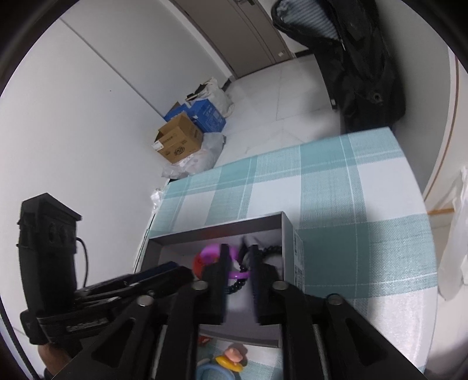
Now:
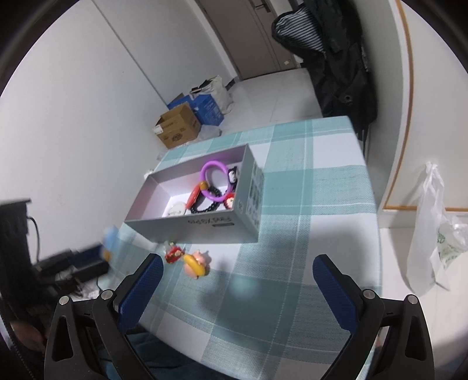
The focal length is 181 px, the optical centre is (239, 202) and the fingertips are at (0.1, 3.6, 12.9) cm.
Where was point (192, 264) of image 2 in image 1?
[226, 366]
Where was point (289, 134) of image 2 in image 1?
[324, 162]
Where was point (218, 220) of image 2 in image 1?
[259, 344]
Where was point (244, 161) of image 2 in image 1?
[285, 240]
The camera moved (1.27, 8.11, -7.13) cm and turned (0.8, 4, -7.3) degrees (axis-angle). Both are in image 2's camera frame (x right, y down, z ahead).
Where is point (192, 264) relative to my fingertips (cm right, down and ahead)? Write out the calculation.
Same point in image 1: (226, 366)
Lens distortion: too large to triangulate
Estimated depth ≈ 18.1 cm
Right of the camera ≈ -5.0 cm
Down from the camera ≈ 6.6 cm
From the fingertips = (right, down, depth) - fingertips = (-5.0, 6.6, 18.1) - (0.1, 3.6, 12.9) = (-5.1, 3.0, 5.2) cm
If I closed now, would that point be between the fingertips? no
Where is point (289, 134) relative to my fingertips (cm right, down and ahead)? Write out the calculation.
Same point in image 1: (324, 162)
Lens distortion: too large to triangulate
Estimated depth ≈ 28.7 cm
Right of the camera ≈ 8.7 cm
Down from the camera ≈ -11.7 cm
From the fingertips = (right, down, depth) - fingertips = (8.7, -11.7, 28.7) - (0.1, 3.6, 12.9) = (8.6, -15.3, 15.8) cm
If I closed now, would that point be between the fingertips? no
